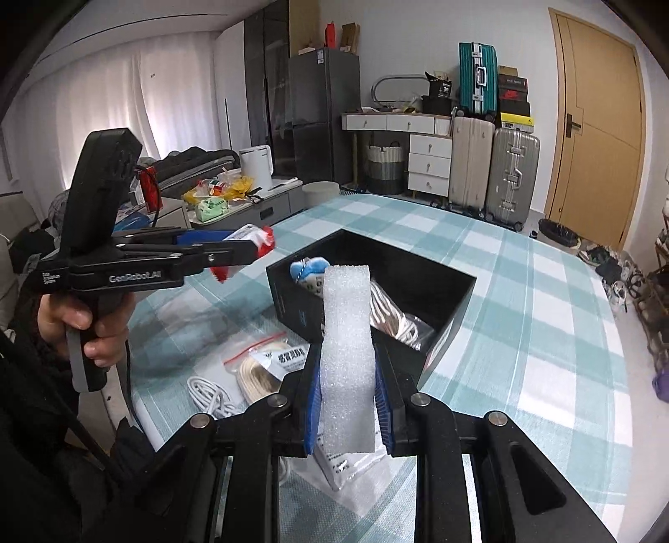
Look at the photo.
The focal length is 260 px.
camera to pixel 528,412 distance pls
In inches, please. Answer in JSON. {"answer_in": 7.0}
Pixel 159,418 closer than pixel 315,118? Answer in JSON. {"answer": true}
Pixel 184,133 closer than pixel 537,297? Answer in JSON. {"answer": false}
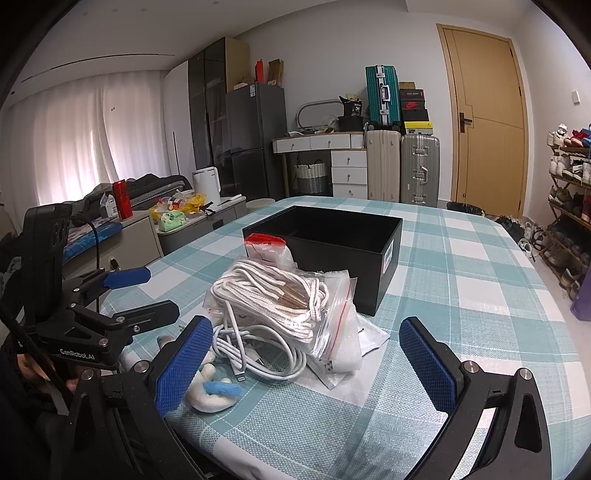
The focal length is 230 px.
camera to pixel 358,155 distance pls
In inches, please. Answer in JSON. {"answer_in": 72.8}
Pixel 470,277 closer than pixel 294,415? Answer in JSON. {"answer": false}
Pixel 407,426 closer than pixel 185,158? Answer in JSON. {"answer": true}
